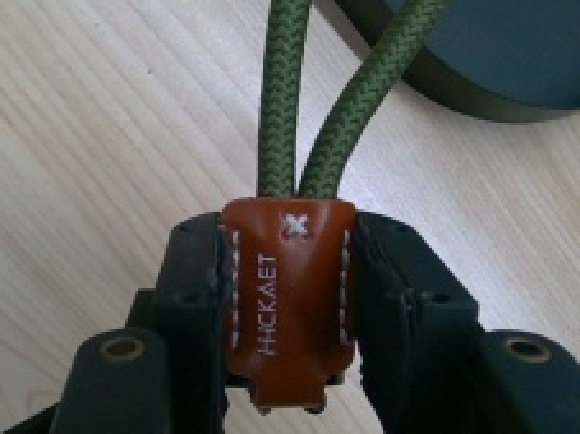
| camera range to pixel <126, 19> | 20.7 cm. |
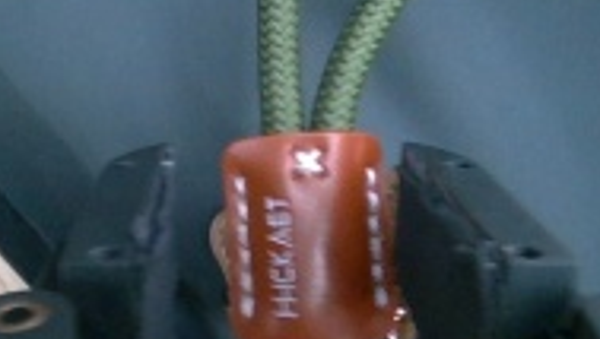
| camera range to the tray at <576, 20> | 17.1 cm. |
